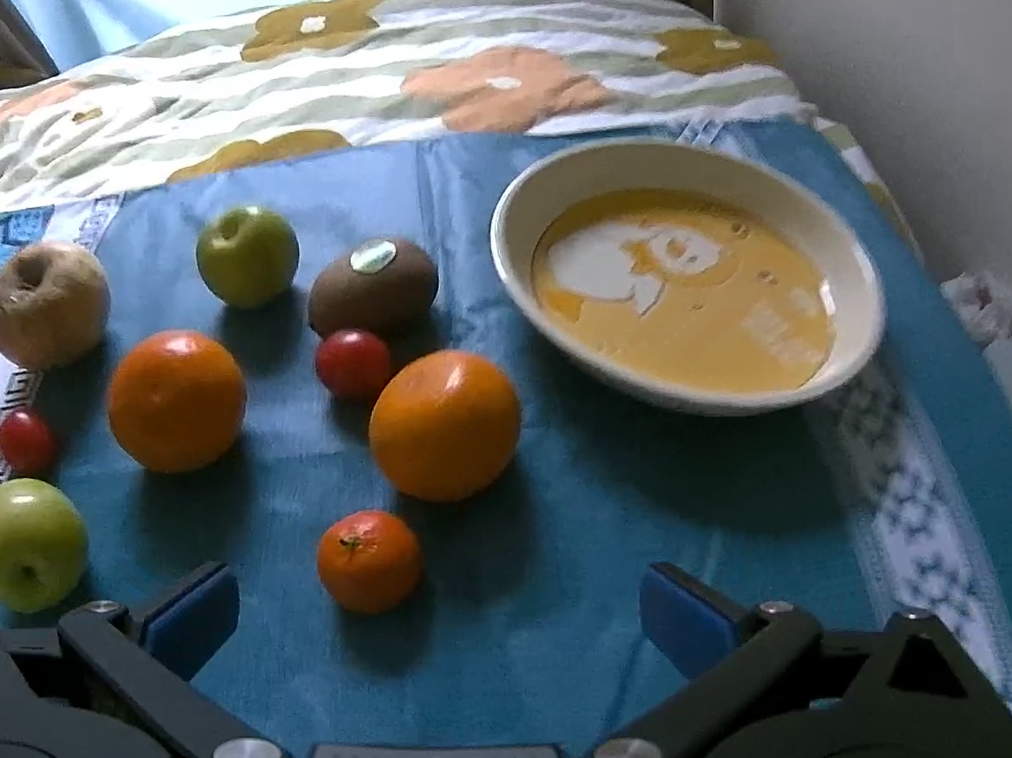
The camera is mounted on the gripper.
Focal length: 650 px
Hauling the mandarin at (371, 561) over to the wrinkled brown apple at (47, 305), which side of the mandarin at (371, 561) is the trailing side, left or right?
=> right
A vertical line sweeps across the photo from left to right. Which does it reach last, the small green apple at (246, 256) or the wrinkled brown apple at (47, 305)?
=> the small green apple
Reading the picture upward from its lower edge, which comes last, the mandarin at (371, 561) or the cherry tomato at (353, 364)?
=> the cherry tomato
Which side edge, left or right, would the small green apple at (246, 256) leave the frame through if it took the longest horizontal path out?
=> right
